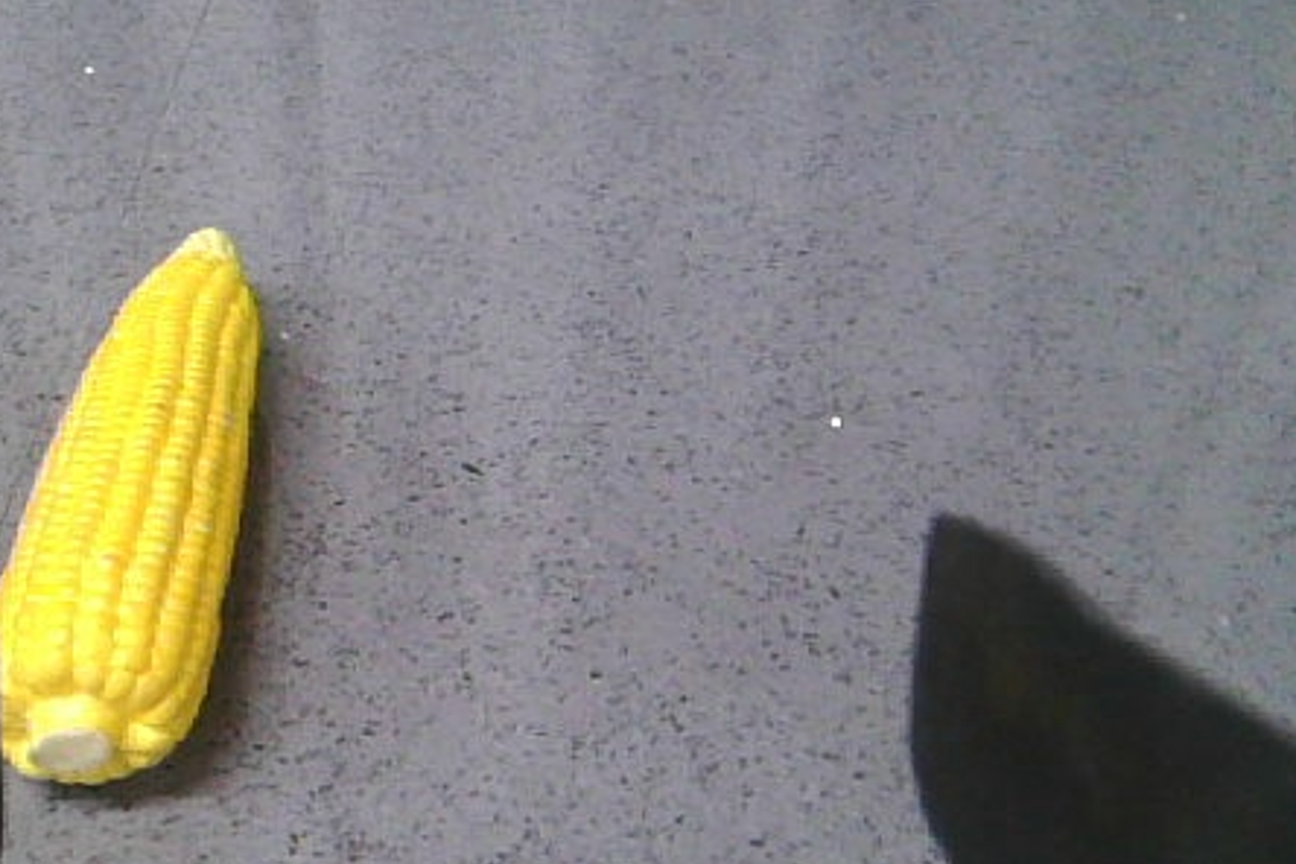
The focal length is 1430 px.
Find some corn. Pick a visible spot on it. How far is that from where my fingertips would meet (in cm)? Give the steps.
Where the fingertips would meet: at (474, 681), depth ~ 11.7 cm
Corn: at (112, 585), depth ~ 29.9 cm
Ahead = object depth - fingertip depth = 29.9 - 11.7 = 18.2 cm
Right of the fingertips ~ -7.0 cm
Down from the fingertips ~ 3.0 cm
Total distance = sqrt(ahead**2 + right**2 + down**2) = sqrt(18.2**2 + (-7.0)**2 + 3.0**2) = 19.7 cm
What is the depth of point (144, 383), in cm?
35.3
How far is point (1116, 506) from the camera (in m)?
0.384
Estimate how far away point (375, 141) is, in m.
0.532
